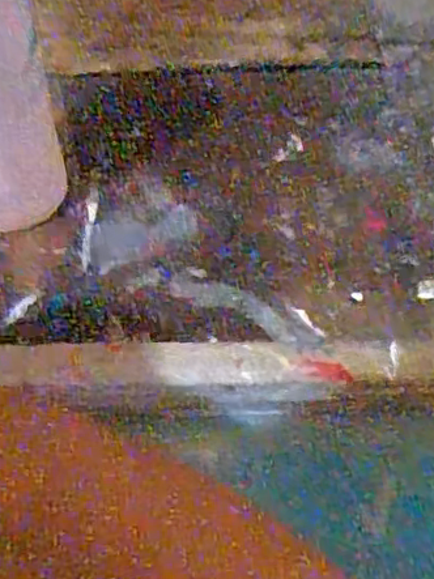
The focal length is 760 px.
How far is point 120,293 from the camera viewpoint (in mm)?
528

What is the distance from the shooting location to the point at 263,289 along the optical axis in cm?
52.4

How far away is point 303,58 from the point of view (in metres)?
0.67

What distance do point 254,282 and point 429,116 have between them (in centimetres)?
21.9

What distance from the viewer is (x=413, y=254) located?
0.55 metres

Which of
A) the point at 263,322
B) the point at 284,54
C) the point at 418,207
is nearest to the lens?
the point at 263,322

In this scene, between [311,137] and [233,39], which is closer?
[311,137]

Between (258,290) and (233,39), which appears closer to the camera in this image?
(258,290)

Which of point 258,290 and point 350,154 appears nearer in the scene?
point 258,290

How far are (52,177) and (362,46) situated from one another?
1.027 feet

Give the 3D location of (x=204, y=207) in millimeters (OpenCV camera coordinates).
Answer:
(-9, -61, 556)

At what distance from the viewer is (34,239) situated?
545 mm

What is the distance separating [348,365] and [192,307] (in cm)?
12.3

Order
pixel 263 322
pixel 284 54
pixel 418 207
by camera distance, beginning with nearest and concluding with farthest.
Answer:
pixel 263 322
pixel 418 207
pixel 284 54

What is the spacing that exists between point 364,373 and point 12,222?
270mm

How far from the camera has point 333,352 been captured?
17.90 inches

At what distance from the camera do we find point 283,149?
0.60 metres

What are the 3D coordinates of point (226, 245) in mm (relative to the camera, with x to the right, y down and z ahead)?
(7, -32, 540)

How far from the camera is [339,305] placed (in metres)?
0.52

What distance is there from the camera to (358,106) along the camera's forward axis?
0.64 meters

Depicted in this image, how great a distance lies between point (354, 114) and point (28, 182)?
28.0 centimetres

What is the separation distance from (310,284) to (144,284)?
0.12 metres

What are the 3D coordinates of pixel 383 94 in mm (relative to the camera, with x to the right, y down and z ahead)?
(144, -168, 644)
